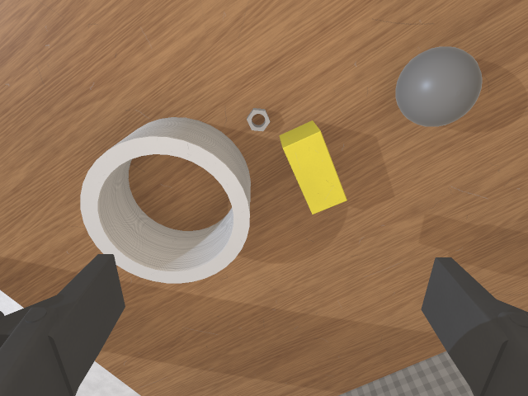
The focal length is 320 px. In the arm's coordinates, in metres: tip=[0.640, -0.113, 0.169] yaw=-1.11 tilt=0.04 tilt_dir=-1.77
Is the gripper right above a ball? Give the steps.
Ball: at (438, 87)
Where the gripper would land: (264, 167)
Offset right in the image ≈ 0.087 m
Offset up in the image ≈ 0.057 m
Image right, in the arm's axes = (cos(yaw), sin(yaw)) = (cos(-1.11), sin(-1.11)) = (0.445, -0.896)
Image up, in the arm's axes = (-sin(yaw), cos(yaw)) = (0.896, 0.445)
Move = offset right * image right + offset up * image up = 0.087 * (0.445, -0.896) + 0.057 * (0.896, 0.445) = (0.090, -0.053) m
Target = tip + move = (0.640, -0.113) + (0.090, -0.053) = (0.730, -0.166) m
Distance to move = sqrt(0.090^2 + (-0.053)^2) = 0.104 m
Lined up (within 0.02 m)? 0.104 >= 0.02, so no
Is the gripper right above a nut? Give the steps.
Nut: at (261, 126)
Where the gripper would land: (264, 167)
Offset right in the image ≈ -0.002 m
Offset up in the image ≈ 0.030 m
Image right, in the arm's axes = (cos(yaw), sin(yaw)) = (cos(-1.11), sin(-1.11)) = (0.445, -0.896)
Image up, in the arm's axes = (-sin(yaw), cos(yaw)) = (0.896, 0.445)
Move = offset right * image right + offset up * image up = -0.002 * (0.445, -0.896) + 0.030 * (0.896, 0.445) = (0.026, 0.015) m
Target = tip + move = (0.640, -0.113) + (0.026, 0.015) = (0.666, -0.098) m
Distance to move = sqrt(0.026^2 + 0.015^2) = 0.030 m
Lined up (within 0.02 m)? 0.030 >= 0.02, so no
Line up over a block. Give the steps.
Block: at (313, 167)
Where the gripper would land: (264, 167)
Offset right in the image ≈ 0.028 m
Offset up in the image ≈ 0.011 m
Image right, in the arm's axes = (cos(yaw), sin(yaw)) = (cos(-1.11), sin(-1.11)) = (0.445, -0.896)
Image up, in the arm's axes = (-sin(yaw), cos(yaw)) = (0.896, 0.445)
Move = offset right * image right + offset up * image up = 0.028 * (0.445, -0.896) + 0.011 * (0.896, 0.445) = (0.022, -0.020) m
Target = tip + move = (0.640, -0.113) + (0.022, -0.020) = (0.662, -0.133) m
Distance to move = sqrt(0.022^2 + (-0.020)^2) = 0.030 m
Already lined up (within 0.02 m)? 0.030 >= 0.02, so no
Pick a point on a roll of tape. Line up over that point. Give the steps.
Roll of tape: at (150, 238)
Where the gripper would land: (264, 167)
Offset right in the image ≈ -0.079 m
Offset up in the image ≈ -0.044 m
Image right, in the arm's axes = (cos(yaw), sin(yaw)) = (cos(-1.11), sin(-1.11)) = (0.445, -0.896)
Image up, in the arm's axes = (-sin(yaw), cos(yaw)) = (0.896, 0.445)
Move = offset right * image right + offset up * image up = -0.079 * (0.445, -0.896) + (-0.044) * (0.896, 0.445) = (-0.075, 0.051) m
Target = tip + move = (0.640, -0.113) + (-0.075, 0.051) = (0.565, -0.062) m
Distance to move = sqrt((-0.075)^2 + 0.051^2) = 0.091 m
Already lined up (within 0.02 m)? 0.091 >= 0.02, so no
